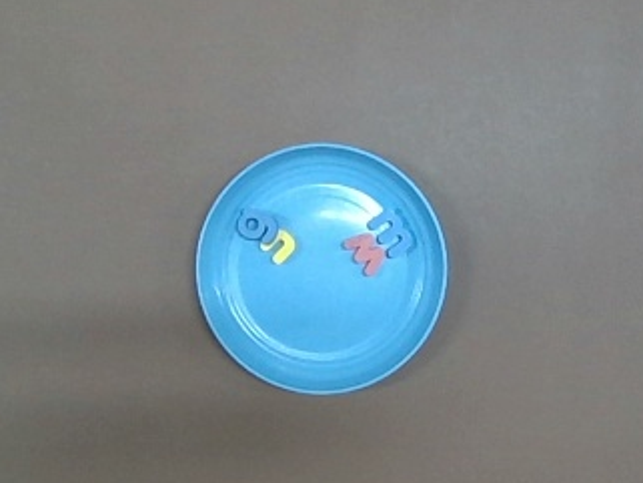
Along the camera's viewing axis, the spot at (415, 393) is 63.2 cm out.
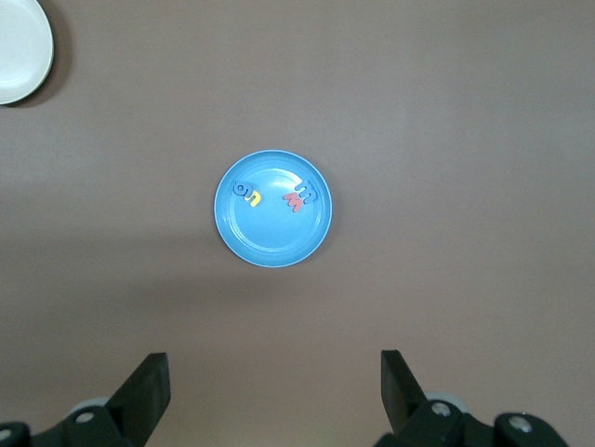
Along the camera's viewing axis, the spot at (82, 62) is 59.0 cm out.
